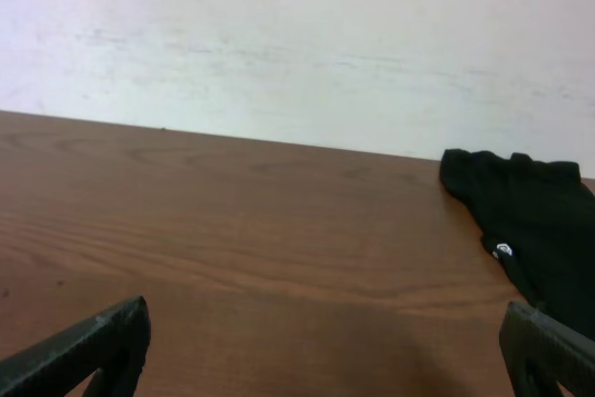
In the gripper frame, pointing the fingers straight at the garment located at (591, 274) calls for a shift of 28 cm to the right and 16 cm down.
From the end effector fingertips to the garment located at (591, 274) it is 39 cm.
